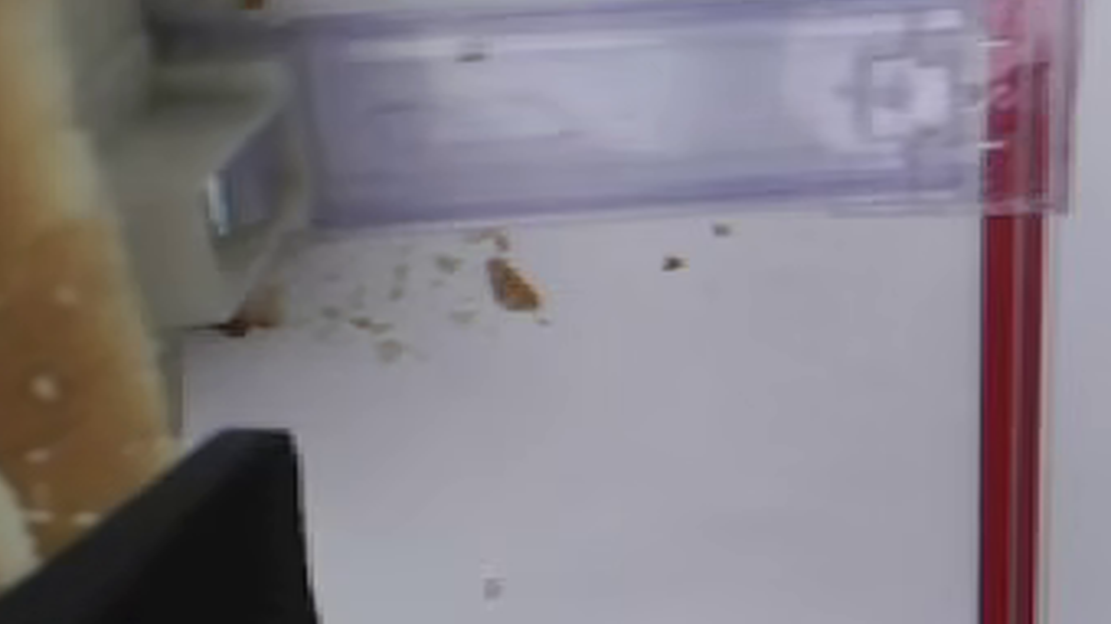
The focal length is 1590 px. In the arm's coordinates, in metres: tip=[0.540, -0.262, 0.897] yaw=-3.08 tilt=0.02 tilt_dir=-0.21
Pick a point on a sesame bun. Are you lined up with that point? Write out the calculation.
Sesame bun: at (1, 53)
Where the gripper would land: (782, 26)
Gap right in the image ≈ -0.078 m
Gap up in the image ≈ 0.021 m
Image right, in the arm's axes = (cos(yaw), sin(yaw)) = (cos(-3.08), sin(-3.08)) = (-0.998, -0.062)
Image up, in the arm's axes = (-sin(yaw), cos(yaw)) = (0.062, -0.998)
Move = gap right × image right + gap up × image up = -0.078 × (-0.998, -0.062) + 0.021 × (0.062, -0.998) = (0.079, -0.016) m
Target = tip + move = (0.540, -0.262) + (0.079, -0.016) = (0.619, -0.278) m
Distance to move = √(0.079² + (-0.016)²) = 0.081 m
Lined up (within 0.02 m)? 0.081 ≥ 0.02, so no
